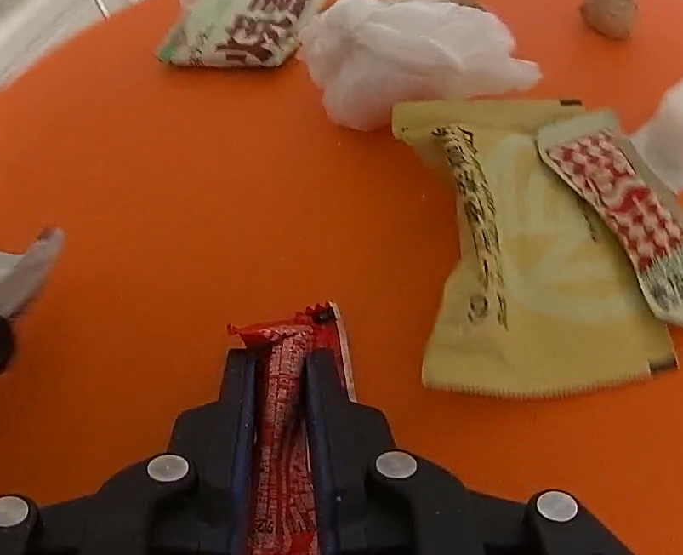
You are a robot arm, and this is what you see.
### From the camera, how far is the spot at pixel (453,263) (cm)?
13.9

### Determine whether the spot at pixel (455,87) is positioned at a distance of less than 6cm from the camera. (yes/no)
no

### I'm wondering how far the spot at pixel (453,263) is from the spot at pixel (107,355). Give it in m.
0.100

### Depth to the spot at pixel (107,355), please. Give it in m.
0.139

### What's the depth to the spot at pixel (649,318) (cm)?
12.0

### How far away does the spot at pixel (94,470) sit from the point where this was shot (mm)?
119

